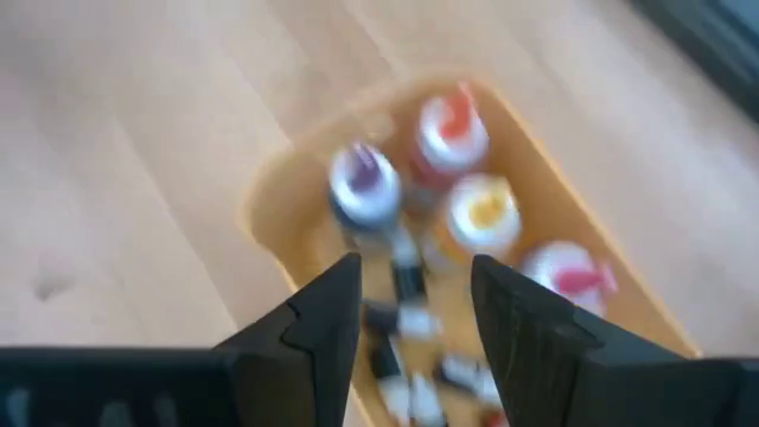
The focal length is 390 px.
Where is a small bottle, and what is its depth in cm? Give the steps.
Pixel: (446, 155)
Opposite edges: (416, 141), (483, 159)
Size in the image = sqrt((483 - 416)^2 + (159 - 141)^2) = 69 px
Actual size ≈ 3.2 cm
Distance from the camera = focal length * actual size / size in the image = 390 * 3.2 / 69 = 18.1 cm
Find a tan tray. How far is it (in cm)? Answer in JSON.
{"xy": [288, 223], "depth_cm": 22.8}
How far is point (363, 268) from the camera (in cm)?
25.0
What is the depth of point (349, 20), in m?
0.30
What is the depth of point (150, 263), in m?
0.25
